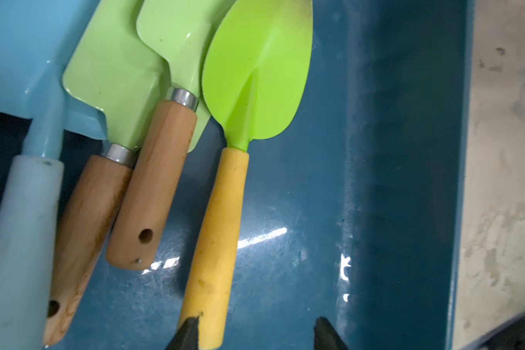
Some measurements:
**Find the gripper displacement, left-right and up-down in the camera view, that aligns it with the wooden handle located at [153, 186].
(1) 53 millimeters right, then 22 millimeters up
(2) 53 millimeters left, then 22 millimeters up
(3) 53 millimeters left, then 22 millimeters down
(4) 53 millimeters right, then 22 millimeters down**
2

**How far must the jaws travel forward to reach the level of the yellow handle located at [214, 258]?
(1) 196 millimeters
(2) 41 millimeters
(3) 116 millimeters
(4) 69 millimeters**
2

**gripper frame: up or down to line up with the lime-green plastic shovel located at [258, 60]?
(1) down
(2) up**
2

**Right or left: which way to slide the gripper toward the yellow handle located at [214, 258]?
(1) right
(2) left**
2

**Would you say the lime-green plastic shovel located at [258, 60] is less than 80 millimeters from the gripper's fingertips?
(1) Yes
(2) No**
2

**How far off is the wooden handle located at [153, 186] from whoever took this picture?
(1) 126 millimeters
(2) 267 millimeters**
1

